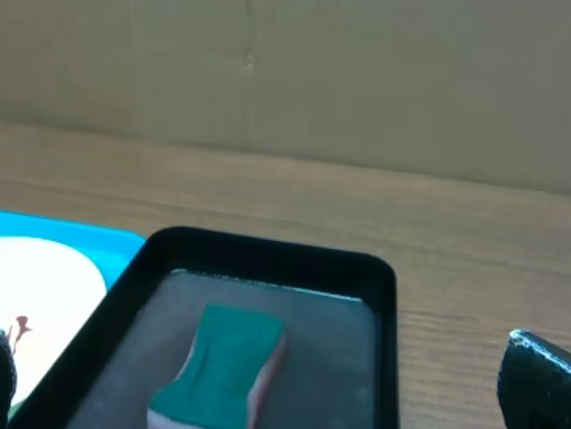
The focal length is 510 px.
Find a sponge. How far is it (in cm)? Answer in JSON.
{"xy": [204, 407], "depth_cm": 26.6}
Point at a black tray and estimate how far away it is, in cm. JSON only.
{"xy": [197, 259], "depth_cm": 41.0}
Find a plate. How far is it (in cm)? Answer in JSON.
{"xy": [19, 284], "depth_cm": 38.3}
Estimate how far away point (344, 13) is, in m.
0.547
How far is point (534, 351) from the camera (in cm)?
8.4
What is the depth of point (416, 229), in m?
0.492
